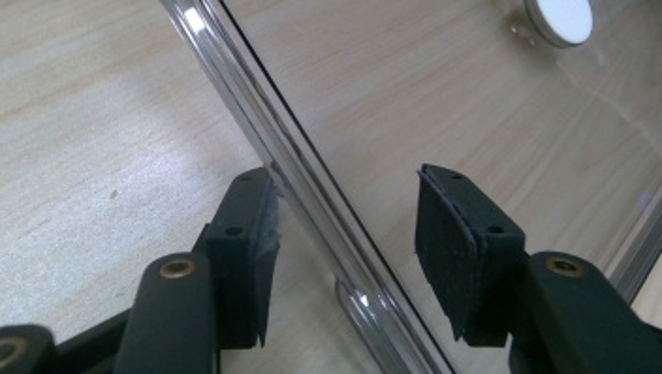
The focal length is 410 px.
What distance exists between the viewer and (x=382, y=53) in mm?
151

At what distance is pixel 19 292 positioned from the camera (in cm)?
8.7

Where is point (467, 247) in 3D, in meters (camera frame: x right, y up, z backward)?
(0.024, -0.011, -0.075)

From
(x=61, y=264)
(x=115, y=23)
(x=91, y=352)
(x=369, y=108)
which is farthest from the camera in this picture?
(x=369, y=108)

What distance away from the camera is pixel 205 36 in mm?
123

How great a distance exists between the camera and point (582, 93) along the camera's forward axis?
0.195m

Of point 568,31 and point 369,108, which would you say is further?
point 568,31

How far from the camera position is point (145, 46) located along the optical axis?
0.374 ft

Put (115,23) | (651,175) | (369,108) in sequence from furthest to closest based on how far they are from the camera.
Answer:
1. (651,175)
2. (369,108)
3. (115,23)

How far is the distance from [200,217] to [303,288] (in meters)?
0.034

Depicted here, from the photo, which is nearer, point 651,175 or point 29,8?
point 29,8

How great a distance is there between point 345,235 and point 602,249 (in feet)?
0.404

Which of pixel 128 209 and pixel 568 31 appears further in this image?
pixel 568 31

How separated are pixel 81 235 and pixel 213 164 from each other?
37 millimetres

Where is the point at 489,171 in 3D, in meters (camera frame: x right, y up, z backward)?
(0.059, 0.006, -0.156)

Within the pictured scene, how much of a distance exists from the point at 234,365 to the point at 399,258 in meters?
0.051

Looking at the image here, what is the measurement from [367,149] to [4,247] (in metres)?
0.102

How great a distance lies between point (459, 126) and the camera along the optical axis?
0.156m

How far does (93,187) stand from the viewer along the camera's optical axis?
0.098m

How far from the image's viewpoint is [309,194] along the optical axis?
104mm

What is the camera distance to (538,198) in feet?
0.534

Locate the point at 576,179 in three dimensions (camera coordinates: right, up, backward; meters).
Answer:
(0.102, 0.003, -0.175)

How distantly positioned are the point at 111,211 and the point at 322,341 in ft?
0.212
